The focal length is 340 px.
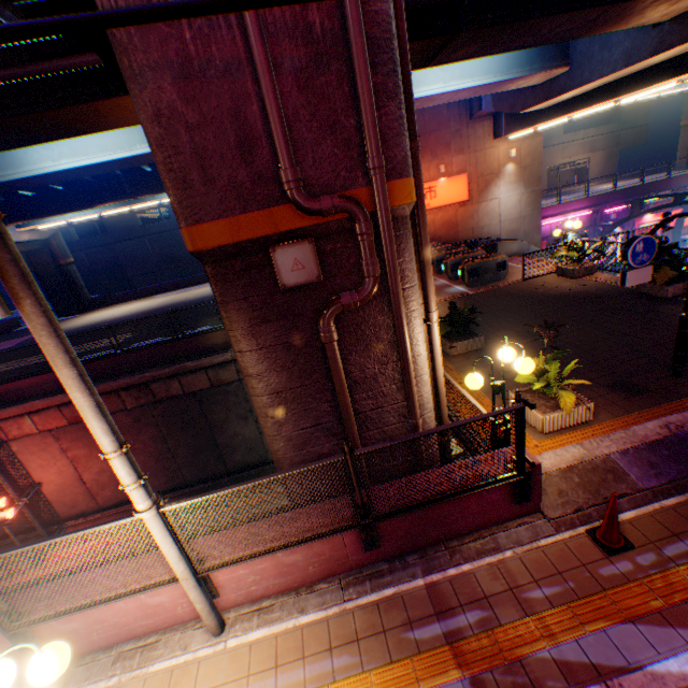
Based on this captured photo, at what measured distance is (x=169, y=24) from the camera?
3.71 metres

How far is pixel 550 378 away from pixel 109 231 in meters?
48.6

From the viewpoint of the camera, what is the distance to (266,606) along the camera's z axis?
191 inches

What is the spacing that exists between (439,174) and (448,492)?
69.6 ft

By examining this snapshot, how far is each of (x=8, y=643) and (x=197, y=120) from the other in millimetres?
7059

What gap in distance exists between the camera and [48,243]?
101 ft

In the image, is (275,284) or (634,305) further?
(634,305)

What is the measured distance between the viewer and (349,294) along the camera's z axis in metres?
4.87

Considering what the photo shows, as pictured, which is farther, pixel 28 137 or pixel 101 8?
pixel 28 137

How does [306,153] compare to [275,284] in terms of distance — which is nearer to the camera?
[306,153]

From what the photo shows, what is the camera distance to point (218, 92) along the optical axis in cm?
399

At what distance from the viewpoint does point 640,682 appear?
348cm

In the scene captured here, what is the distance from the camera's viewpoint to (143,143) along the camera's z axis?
11.9 metres

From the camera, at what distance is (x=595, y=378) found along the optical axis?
7.81m

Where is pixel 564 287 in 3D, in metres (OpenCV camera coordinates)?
(8.57, -2.19, 13.35)

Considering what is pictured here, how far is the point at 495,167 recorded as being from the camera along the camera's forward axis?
21.6 metres

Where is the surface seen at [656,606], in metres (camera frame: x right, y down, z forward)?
(3.63, 3.06, 4.00)

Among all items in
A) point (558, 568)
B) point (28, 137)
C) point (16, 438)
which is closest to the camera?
point (558, 568)

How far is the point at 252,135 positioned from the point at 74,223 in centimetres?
4803

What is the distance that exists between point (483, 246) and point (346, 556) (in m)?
17.7

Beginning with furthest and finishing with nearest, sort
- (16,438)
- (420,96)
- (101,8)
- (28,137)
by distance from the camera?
(16,438)
(420,96)
(28,137)
(101,8)

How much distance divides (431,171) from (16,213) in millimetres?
25664

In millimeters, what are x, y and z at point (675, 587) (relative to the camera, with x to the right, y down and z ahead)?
(3977, 2920, 4125)
